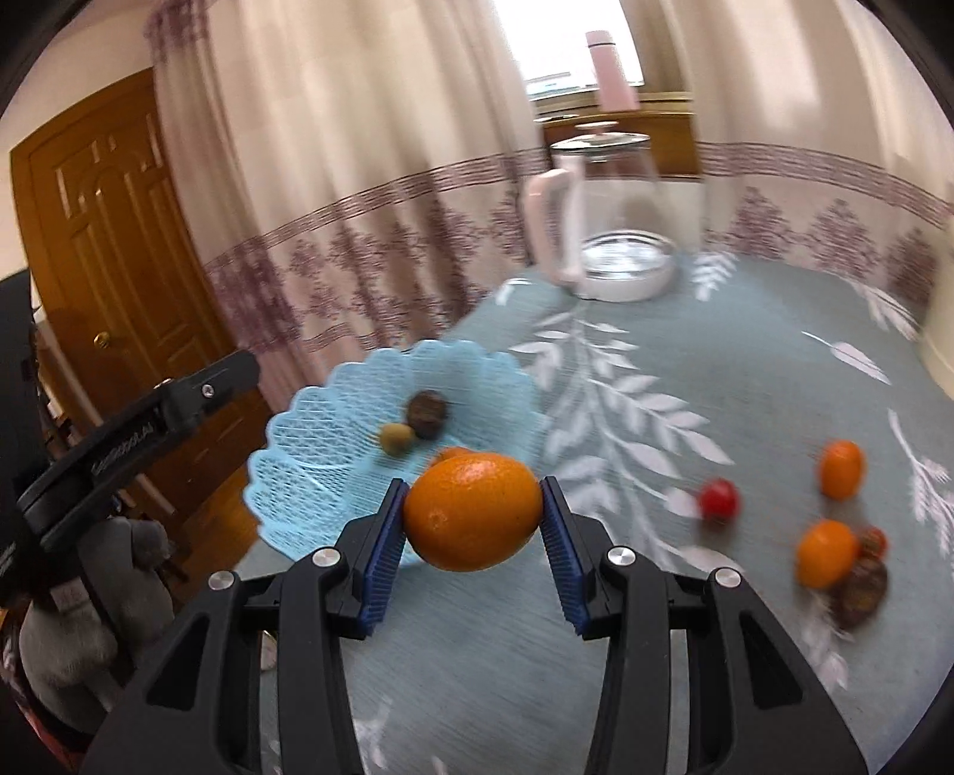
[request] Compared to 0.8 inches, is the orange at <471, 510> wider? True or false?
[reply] True.
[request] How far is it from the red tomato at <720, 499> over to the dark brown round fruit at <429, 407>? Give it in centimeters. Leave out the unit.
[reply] 22.0
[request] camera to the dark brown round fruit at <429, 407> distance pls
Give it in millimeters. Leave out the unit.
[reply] 291
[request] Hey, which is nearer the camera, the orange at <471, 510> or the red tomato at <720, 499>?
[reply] orange
